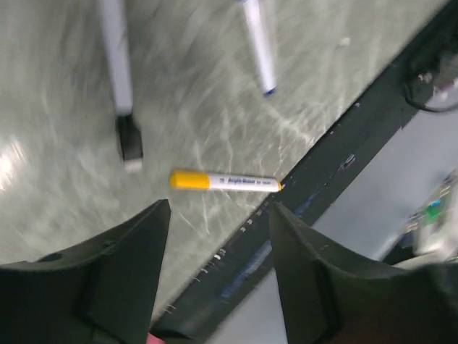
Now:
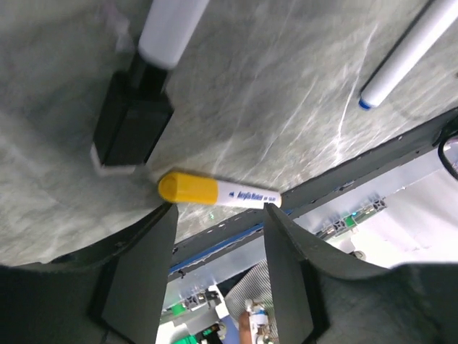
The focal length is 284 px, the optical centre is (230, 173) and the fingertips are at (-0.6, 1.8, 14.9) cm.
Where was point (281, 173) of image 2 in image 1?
[261, 161]
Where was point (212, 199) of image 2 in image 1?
[206, 185]
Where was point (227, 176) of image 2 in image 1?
[216, 169]
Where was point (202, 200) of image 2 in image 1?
[199, 186]
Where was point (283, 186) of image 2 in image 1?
[276, 173]
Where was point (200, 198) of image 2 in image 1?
[196, 185]
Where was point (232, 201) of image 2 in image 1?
[226, 185]
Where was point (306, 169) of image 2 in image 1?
[283, 154]
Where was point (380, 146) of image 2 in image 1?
[343, 117]
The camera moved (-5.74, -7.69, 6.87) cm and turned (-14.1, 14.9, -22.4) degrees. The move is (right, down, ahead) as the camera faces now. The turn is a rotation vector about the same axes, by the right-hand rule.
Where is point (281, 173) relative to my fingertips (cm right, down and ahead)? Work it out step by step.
In image 1: (261, 161)
Lens distortion: small
Without the rotation = (261, 161) rotated by (14.1, -14.9, 22.4) degrees = (204, 89)
Parallax in y = 89 - 173 = -84 px
Pixels from centre = 89 - 173 = -84 px
Depth = (focal length × move down - pixels from centre × move ahead) / parallax = (284 × (-7.69) - (-84) × 6.87) / (-84) = (-2183.96 - (-577.08)) / (-84) = -1606.88 / (-84) = 19.1 cm
Right of the camera = (x - centre x) × depth / focal length = (281 - 230) × 19.1 / 284 = 3.4 cm
Down from the camera = (y - centre y) × depth / focal length = (173 - 173) × 19.1 / 284 = 0.0 cm
From the fingertips = (right, down, depth) - fingertips = (3.4, 0.0, 19.1) - (-0.6, 1.8, 14.9) = (4.0, -1.8, 4.2) cm
Would closing now pinch that exact spot? no
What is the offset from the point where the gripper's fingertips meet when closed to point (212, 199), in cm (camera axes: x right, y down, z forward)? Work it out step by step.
In image 1: (206, 185)
Lens distortion: small
Without the rotation = (206, 185) rotated by (14.1, -14.9, 22.4) degrees = (139, 88)
Parallax in y = 88 - 199 = -111 px
Pixels from centre = 88 - 173 = -85 px
Depth = (focal length × move down - pixels from centre × move ahead) / parallax = (284 × (-7.69) - (-85) × 6.87) / (-111) = (-2183.96 - (-583.95)) / (-111) = -1600.01 / (-111) = 14.4 cm
Right of the camera = (x - centre x) × depth / focal length = (212 - 230) × 14.4 / 284 = -0.9 cm
Down from the camera = (y - centre y) × depth / focal length = (199 - 173) × 14.4 / 284 = 1.3 cm
From the fingertips = (right, down, depth) - fingertips = (-0.9, 1.3, 14.4) - (-0.6, 1.8, 14.9) = (-0.3, -0.5, -0.5) cm
Would closing now pinch that exact spot? yes
